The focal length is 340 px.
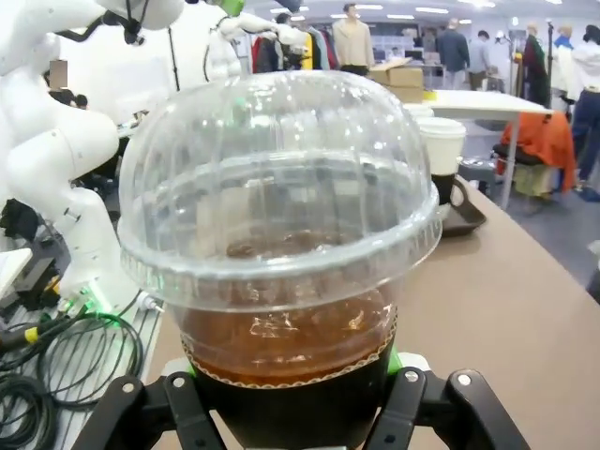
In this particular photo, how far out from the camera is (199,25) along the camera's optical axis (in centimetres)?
212.6

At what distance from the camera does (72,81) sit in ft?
6.620

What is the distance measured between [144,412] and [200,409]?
0.020 metres

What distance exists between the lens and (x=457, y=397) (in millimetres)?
83

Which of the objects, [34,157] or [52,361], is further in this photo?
[52,361]

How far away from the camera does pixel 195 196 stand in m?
0.077

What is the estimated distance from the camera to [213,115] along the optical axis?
0.077m

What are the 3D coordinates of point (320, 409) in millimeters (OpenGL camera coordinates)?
(6, -51, -91)

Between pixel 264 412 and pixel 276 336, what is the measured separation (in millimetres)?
30

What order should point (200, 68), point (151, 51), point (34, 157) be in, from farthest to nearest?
1. point (200, 68)
2. point (151, 51)
3. point (34, 157)

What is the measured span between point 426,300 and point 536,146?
8.570 ft

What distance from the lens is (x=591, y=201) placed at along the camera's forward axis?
231.3 cm

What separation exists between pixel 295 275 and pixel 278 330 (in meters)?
0.019

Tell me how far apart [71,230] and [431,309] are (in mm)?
612

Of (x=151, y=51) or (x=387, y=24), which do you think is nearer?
(x=151, y=51)

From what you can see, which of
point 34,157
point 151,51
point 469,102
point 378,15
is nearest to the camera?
point 34,157

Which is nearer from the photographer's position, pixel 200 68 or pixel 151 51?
pixel 151 51

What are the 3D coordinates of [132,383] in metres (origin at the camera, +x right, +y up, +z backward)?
(-0.053, -0.047, -0.090)

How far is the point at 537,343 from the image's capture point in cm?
31.0

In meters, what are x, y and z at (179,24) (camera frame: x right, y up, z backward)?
(-0.874, 1.517, -2.019)

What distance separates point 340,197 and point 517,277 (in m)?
0.455

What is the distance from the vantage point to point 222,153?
0.076 meters

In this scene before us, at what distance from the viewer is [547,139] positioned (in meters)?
2.069
